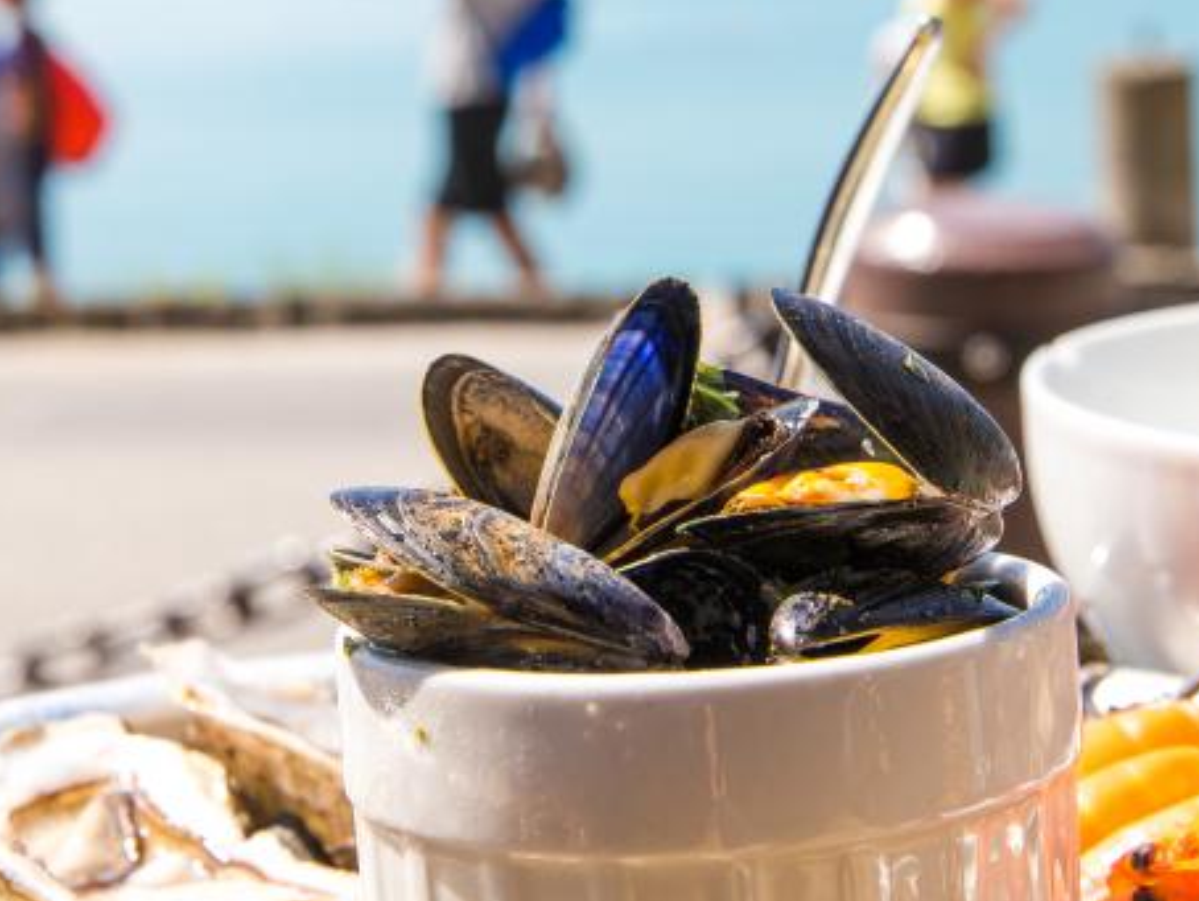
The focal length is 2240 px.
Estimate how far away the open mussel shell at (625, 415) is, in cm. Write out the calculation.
Opposite edges: (690, 284), (559, 539)
Actual span ≈ 3.8 cm
Span in pixels = √((690 − 559)² + (539 − 284)²) = 287 px
Depth = focal length × actual span / span in pixels = 2240 × 3.8 / 287 = 29.7 cm
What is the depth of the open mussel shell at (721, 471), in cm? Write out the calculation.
Opposite edges: (601, 550), (815, 405)
Actual span ≈ 3.4 cm
Span in pixels = √((815 − 601)² + (550 − 405)²) = 258 px
Depth = focal length × actual span / span in pixels = 2240 × 3.4 / 258 = 29.5 cm
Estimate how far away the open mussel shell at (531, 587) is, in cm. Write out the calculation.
Opposite edges: (334, 495), (688, 647)
Actual span ≈ 4.7 cm
Span in pixels = √((688 − 334)² + (647 − 495)²) = 385 px
Depth = focal length × actual span / span in pixels = 2240 × 4.7 / 385 = 27.3 cm
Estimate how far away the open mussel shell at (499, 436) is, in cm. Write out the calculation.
Opposite edges: (421, 390), (551, 442)
Actual span ≈ 2.0 cm
Span in pixels = √((551 − 421)² + (442 − 390)²) = 140 px
Depth = focal length × actual span / span in pixels = 2240 × 2.0 / 140 = 32.0 cm
